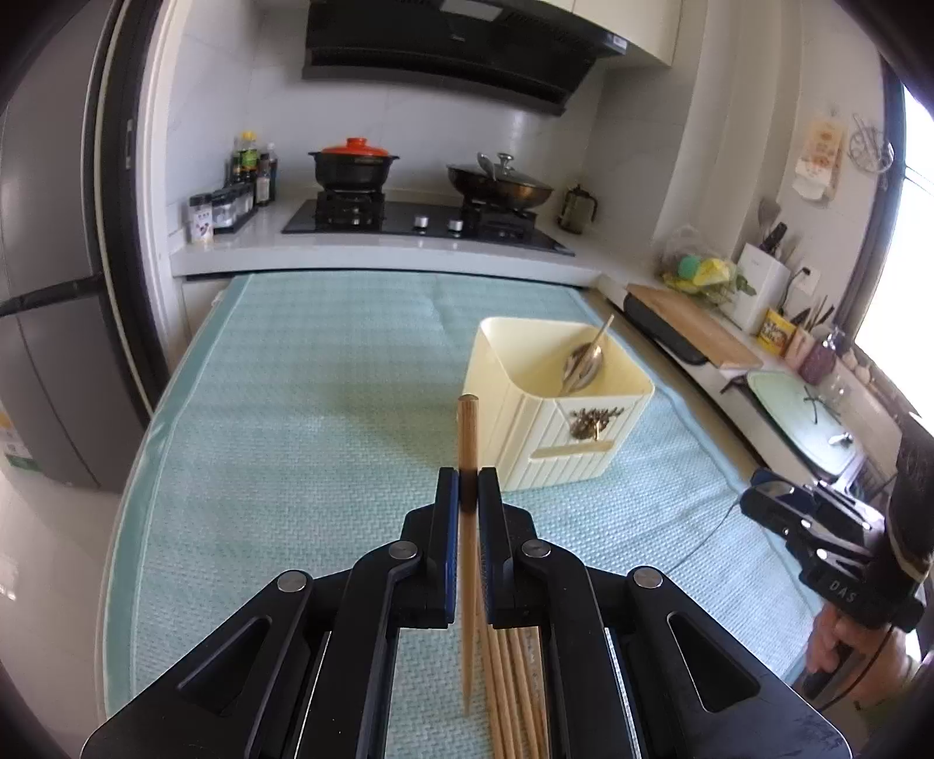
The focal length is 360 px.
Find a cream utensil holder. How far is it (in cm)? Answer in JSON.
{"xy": [555, 431], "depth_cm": 29.9}
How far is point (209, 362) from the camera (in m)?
0.406
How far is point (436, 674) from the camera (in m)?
0.199
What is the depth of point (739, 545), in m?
0.319
